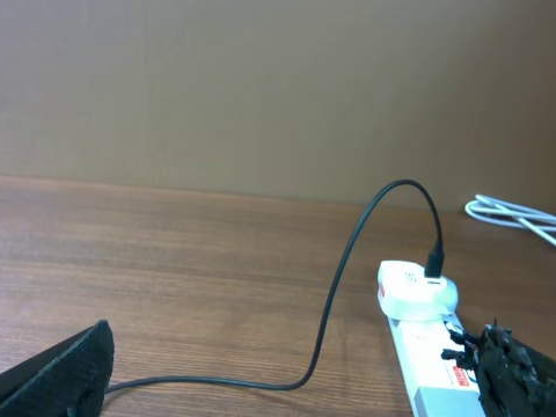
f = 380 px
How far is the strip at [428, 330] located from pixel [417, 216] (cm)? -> Approximately 31.5 cm.
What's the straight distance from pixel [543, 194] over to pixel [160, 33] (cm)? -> roughly 66.7 cm
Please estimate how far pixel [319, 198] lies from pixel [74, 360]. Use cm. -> I'd say 57.6 cm.
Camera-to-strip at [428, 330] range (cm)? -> I'd estimate 33.0 cm.
